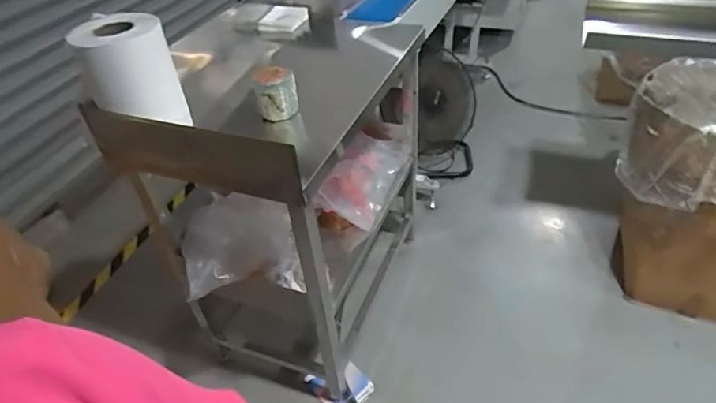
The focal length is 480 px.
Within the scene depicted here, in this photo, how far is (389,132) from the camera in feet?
5.935

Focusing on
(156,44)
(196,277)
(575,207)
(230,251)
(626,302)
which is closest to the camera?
(156,44)

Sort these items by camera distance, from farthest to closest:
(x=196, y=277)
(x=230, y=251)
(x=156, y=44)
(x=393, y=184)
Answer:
(x=393, y=184)
(x=230, y=251)
(x=196, y=277)
(x=156, y=44)

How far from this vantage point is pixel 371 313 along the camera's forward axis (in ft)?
5.579

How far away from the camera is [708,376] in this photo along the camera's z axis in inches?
55.47

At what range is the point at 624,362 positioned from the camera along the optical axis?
1495 mm

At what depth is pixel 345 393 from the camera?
1482 mm

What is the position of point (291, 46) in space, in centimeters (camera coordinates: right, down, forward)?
(-20.2, -47.1, 146.6)

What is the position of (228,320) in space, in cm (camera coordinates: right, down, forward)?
(-40.4, 37.2, 150.0)

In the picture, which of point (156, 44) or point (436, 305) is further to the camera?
point (436, 305)

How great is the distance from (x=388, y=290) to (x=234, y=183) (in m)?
0.984

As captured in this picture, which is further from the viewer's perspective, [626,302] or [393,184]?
[626,302]

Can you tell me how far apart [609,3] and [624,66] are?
1195 mm

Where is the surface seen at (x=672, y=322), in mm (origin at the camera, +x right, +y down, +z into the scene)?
(1034, 396, 1575)

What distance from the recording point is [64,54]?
1.737m

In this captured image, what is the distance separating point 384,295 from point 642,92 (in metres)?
1.091

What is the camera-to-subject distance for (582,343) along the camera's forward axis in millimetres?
1550

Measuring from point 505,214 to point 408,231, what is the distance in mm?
467

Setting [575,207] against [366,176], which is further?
[575,207]

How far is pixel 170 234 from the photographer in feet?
4.308

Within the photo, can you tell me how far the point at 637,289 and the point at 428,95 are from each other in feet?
3.855

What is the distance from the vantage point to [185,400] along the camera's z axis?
0.272 metres
